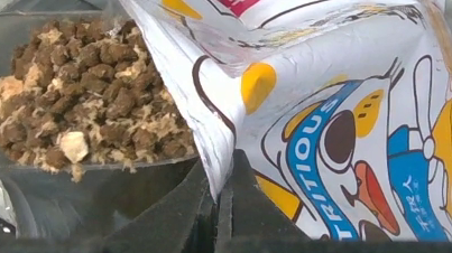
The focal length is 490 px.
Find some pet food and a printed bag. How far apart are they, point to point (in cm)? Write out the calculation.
Pet food: pixel (85, 93), depth ≈ 17.4 cm
Printed bag: pixel (343, 100), depth ≈ 18.5 cm
Gap across the image ≈ 9.4 cm
Depth gap = 18.5 - 17.4 = 1.1 cm
Straight-line distance = sqrt(gap across the image^2 + depth gap^2) = sqrt(9.4^2 + 1.1^2) = 9.5 cm
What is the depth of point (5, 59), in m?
0.182
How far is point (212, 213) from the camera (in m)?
0.094
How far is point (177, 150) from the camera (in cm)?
17.6
